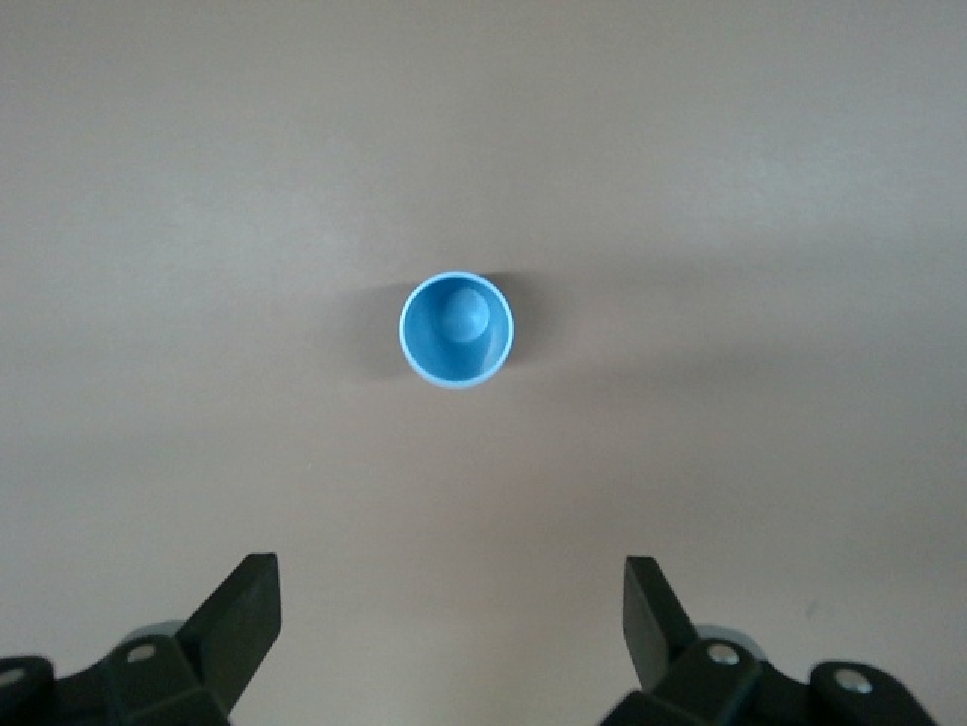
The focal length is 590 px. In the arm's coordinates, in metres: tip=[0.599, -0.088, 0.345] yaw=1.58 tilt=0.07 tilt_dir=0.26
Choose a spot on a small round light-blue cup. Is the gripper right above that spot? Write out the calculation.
Small round light-blue cup: at (455, 318)
Going straight down, the gripper lands at: (469, 378)
Error right in the image ≈ -0.011 m
Error up in the image ≈ 0.053 m
Image right, in the arm's axes = (cos(yaw), sin(yaw)) = (cos(1.58), sin(1.58)) = (-0.009, 1.000)
Image up, in the arm's axes = (-sin(yaw), cos(yaw)) = (-1.000, -0.009)
Move = error right · image right + error up · image up = -0.011 · (-0.009, 1.000) + 0.053 · (-1.000, -0.009) = (-0.053, -0.011) m
Goal = tip + move = (0.599, -0.088) + (-0.053, -0.011) = (0.546, -0.099) m
Distance to move = √((-0.053)² + (-0.011)²) = 0.054 m
Lined up (within 0.02 m)? 0.054 ≥ 0.02, so no
